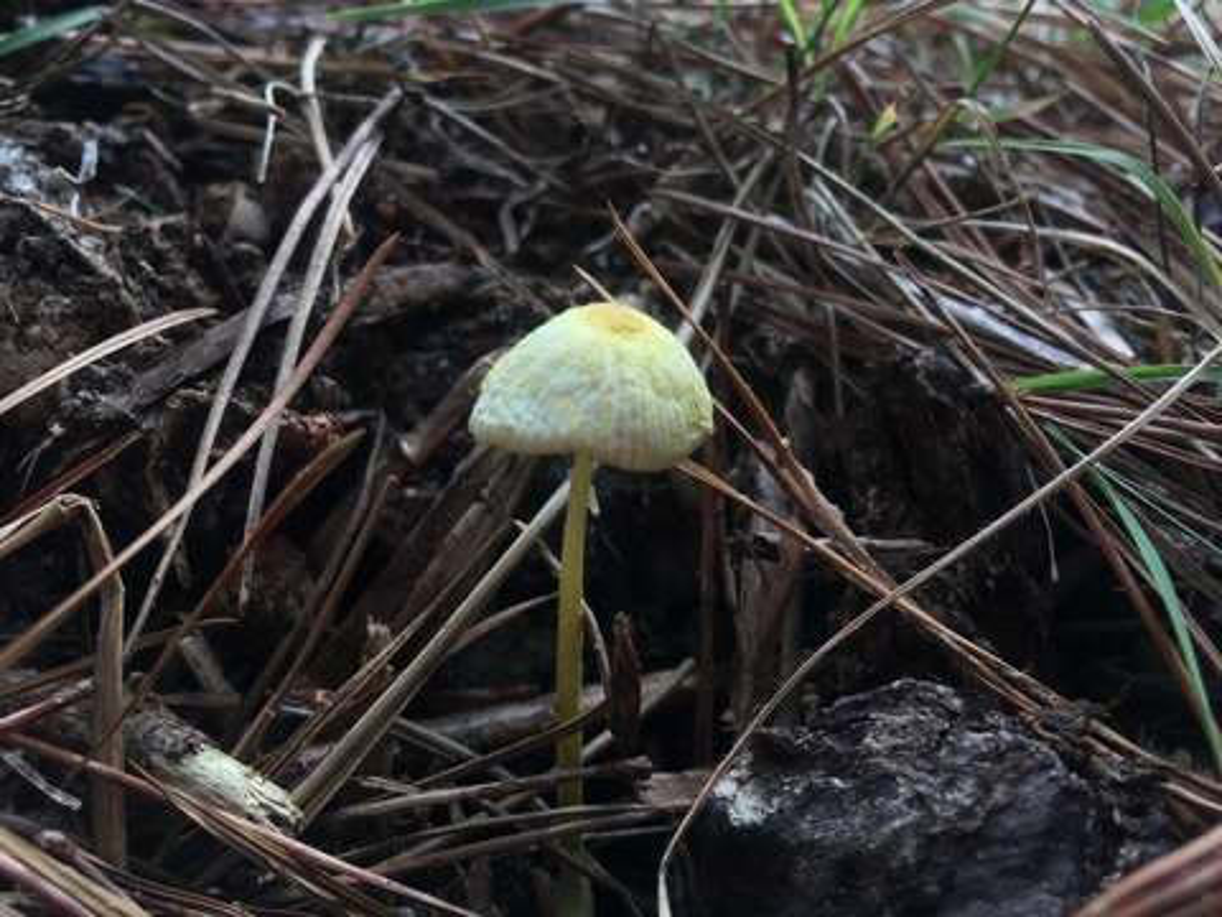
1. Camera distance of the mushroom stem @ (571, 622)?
0.183 m.
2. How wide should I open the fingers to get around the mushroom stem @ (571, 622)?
0.002 m.
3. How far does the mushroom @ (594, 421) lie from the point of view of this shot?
0.167 m.
